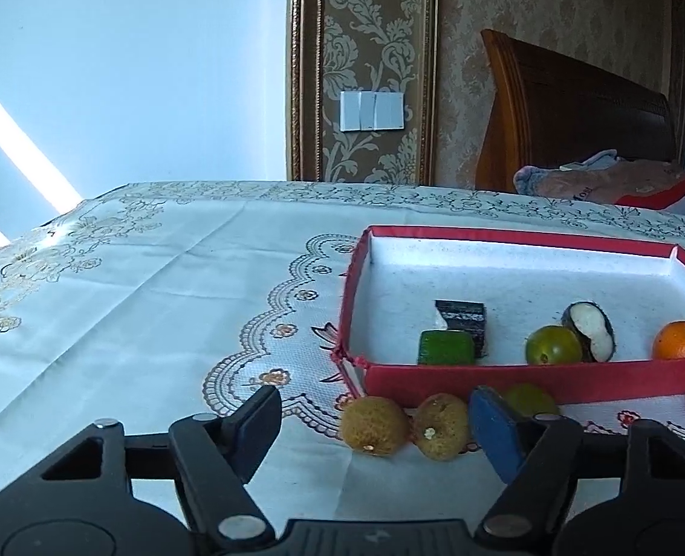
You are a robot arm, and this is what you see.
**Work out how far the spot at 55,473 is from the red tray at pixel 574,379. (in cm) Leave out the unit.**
22.8

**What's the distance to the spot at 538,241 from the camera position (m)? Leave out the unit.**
0.377

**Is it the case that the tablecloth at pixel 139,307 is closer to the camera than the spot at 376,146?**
Yep.

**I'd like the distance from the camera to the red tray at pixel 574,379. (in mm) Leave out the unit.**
211

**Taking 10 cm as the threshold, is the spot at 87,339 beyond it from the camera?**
Yep.

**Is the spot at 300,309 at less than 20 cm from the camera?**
Nope.

